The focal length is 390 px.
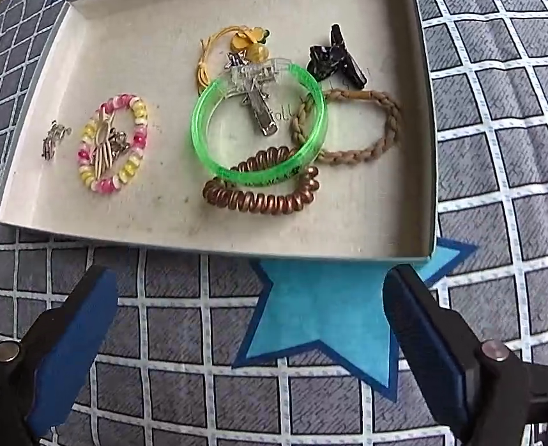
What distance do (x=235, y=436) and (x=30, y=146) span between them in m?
0.259

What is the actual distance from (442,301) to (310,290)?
0.070 m

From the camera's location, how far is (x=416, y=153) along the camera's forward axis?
0.654ft

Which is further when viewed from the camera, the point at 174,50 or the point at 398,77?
the point at 174,50

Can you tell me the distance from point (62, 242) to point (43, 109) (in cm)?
11.6

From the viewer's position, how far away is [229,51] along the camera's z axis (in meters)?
0.248

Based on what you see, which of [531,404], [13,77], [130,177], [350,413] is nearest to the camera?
[531,404]

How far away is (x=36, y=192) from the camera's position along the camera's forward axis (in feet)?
0.903

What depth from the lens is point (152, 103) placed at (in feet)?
0.846

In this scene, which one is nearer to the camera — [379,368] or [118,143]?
[379,368]

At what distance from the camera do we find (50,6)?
1.127ft

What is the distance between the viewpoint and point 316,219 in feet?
0.690

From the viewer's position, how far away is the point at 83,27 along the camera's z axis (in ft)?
0.989

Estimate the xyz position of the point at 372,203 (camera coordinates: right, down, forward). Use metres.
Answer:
(0.052, -0.009, 0.204)

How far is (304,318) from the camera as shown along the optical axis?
0.204 metres

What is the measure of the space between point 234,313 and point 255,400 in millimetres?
51

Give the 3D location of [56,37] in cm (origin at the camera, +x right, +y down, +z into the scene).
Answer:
(-19.1, -15.8, 27.8)

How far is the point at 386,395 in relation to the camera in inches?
7.25

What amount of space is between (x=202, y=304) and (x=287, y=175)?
3.50 inches

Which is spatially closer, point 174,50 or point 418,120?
point 418,120

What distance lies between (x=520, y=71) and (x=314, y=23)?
0.139 meters

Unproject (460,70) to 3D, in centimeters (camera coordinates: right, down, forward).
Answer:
(11.4, -8.7, 20.4)

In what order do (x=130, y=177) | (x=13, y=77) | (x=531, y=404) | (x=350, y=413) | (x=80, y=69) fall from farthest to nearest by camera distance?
1. (x=13, y=77)
2. (x=80, y=69)
3. (x=130, y=177)
4. (x=350, y=413)
5. (x=531, y=404)
